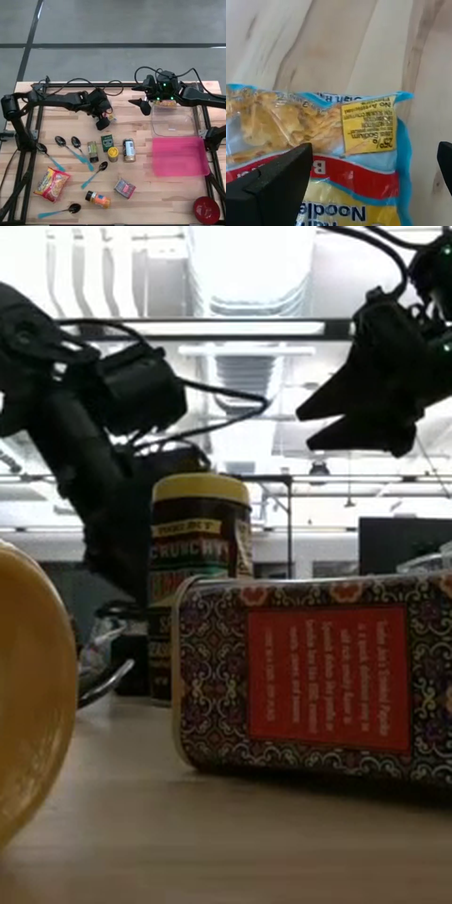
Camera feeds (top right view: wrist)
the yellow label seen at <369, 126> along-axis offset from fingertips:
1.2 centimetres.
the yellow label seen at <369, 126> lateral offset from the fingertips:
Left 0.3 centimetres.
